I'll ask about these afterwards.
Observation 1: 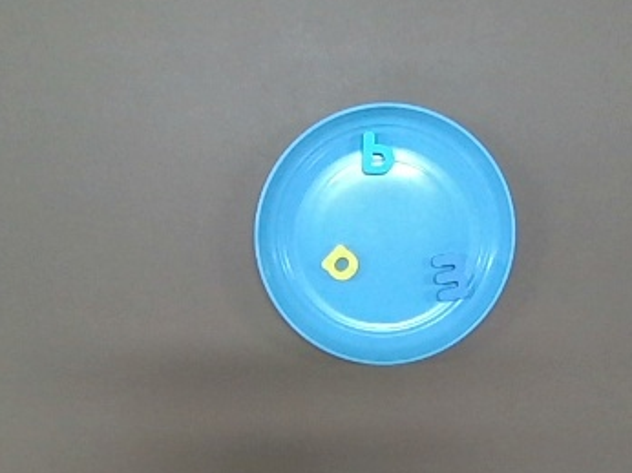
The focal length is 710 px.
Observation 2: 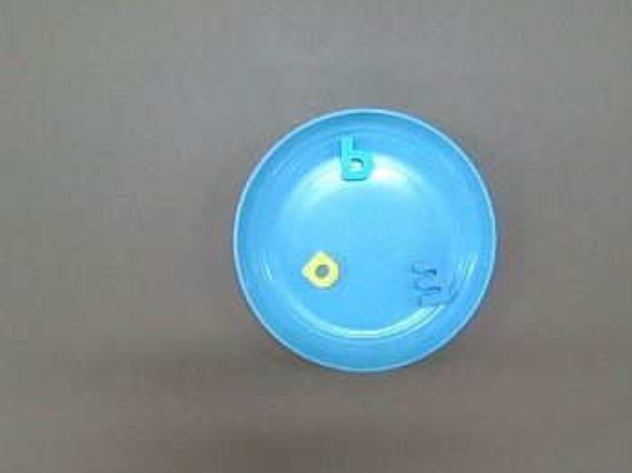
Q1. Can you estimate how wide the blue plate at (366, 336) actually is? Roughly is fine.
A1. I'd say 20 cm.

